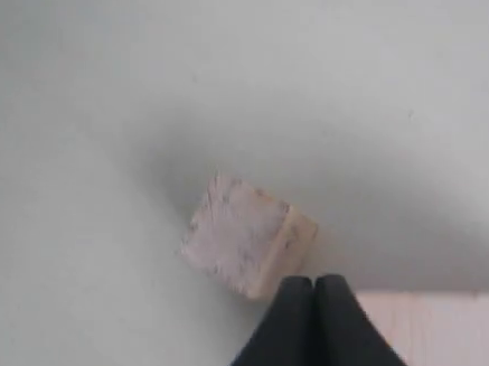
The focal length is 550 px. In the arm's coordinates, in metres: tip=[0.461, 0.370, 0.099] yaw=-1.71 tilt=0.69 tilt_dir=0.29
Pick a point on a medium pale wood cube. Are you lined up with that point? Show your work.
Medium pale wood cube: at (250, 241)
Going straight down, the gripper lands at: (399, 317)
Error right in the picture ~ -0.054 m
Error up in the picture ~ 0.029 m
Picture right, in the arm's axes = (cos(yaw), sin(yaw)) = (cos(-1.71), sin(-1.71)) = (-0.139, -0.990)
Picture up, in the arm's axes = (-sin(yaw), cos(yaw)) = (0.990, -0.139)
Move = error right * picture right + error up * picture up = -0.054 * (-0.139, -0.990) + 0.029 * (0.990, -0.139) = (0.036, 0.049) m
Target = tip + move = (0.461, 0.370) + (0.036, 0.049) = (0.497, 0.419) m
Distance to move = sqrt(0.036**2 + 0.049**2) = 0.061 m
Lined up (within 0.02 m)? 0.061 >= 0.02, so no
